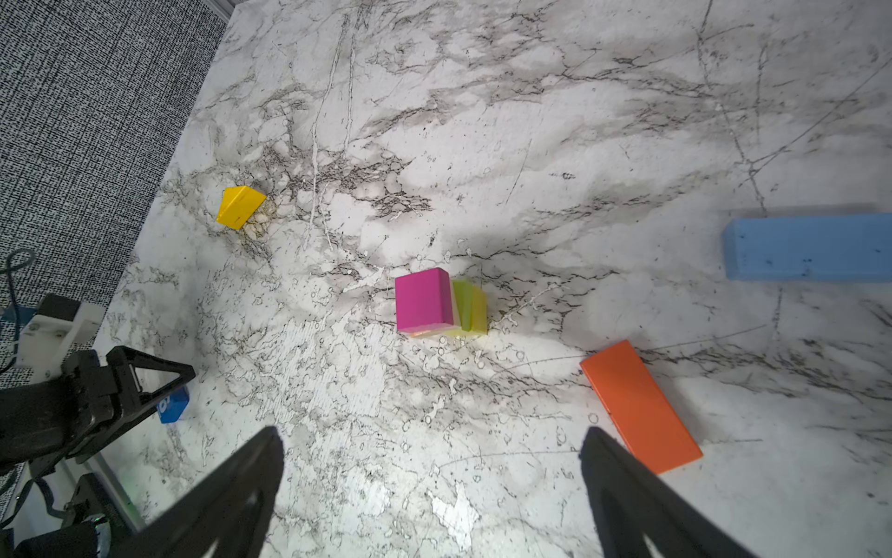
The orange slab lies ahead of the gripper tips, along the gripper axis, by 56 mm.
The magenta cube lies ahead of the gripper tips, along the gripper axis, by 86 mm.
Measured against the claw, the yellow wedge lies left.
In the gripper's forward direction, the gap from the tips to the yellow wedge measures 311 mm.
From the hand's current position, the orange slab is to the right.
The left-right offset of the magenta cube with respect to the end effector is 5 mm to the left.
